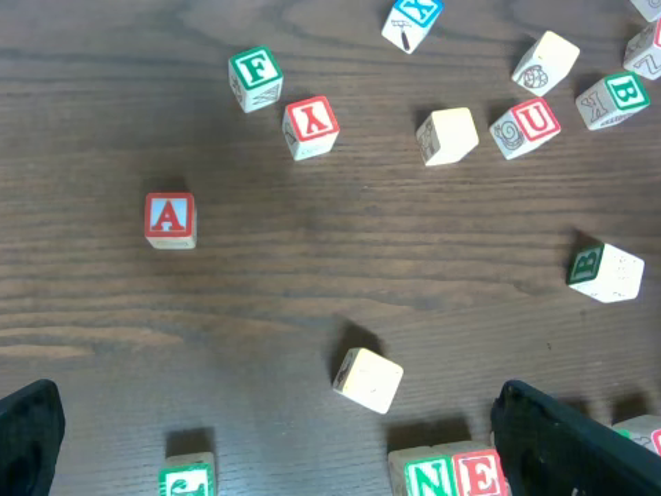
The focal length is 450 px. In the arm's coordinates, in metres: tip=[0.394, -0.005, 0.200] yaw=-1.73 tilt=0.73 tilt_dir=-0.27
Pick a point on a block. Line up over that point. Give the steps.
Block: at (548, 61)
Spot straight below the gripper: (241, 384)
Offset right in the image ≈ 0.229 m
Offset up in the image ≈ 0.239 m
Image right, in the arm's axes = (cos(yaw), sin(yaw)) = (cos(-1.73), sin(-1.73)) = (-0.159, -0.987)
Image up, in the arm's axes = (-sin(yaw), cos(yaw)) = (0.987, -0.159)
Move = offset right × image right + offset up × image up = 0.229 × (-0.159, -0.987) + 0.239 × (0.987, -0.159) = (0.199, -0.264) m
New position = tip + move = (0.394, -0.005) + (0.199, -0.264) = (0.593, -0.269) m
Distance to move = √(0.199² + (-0.264)²) = 0.331 m
Already lined up (within 0.02 m)? 0.331 ≥ 0.02, so no
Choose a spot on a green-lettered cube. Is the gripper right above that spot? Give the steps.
Green-lettered cube: at (606, 269)
Spot straight below the gripper: (241, 384)
Offset right in the image ≈ 0.246 m
Offset up in the image ≈ 0.076 m
Image right, in the arm's axes = (cos(yaw), sin(yaw)) = (cos(-1.73), sin(-1.73)) = (-0.159, -0.987)
Image up, in the arm's axes = (-sin(yaw), cos(yaw)) = (0.987, -0.159)
Move = offset right × image right + offset up × image up = 0.246 × (-0.159, -0.987) + 0.076 × (0.987, -0.159) = (0.036, -0.255) m
New position = tip + move = (0.394, -0.005) + (0.036, -0.255) = (0.430, -0.260) m
Distance to move = √(0.036² + (-0.255)²) = 0.258 m
Lined up (within 0.02 m)? 0.258 ≥ 0.02, so no
